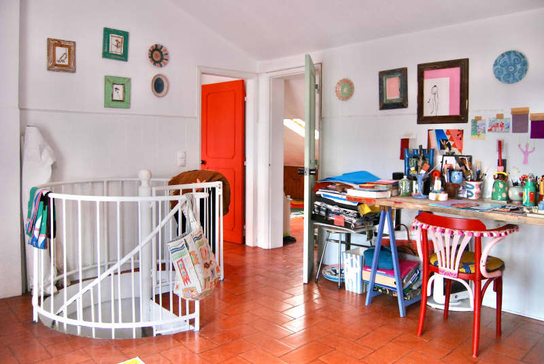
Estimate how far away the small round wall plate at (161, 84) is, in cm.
462.9
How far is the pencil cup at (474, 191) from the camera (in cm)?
335.7
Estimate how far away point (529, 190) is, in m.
2.902
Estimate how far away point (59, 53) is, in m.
3.965
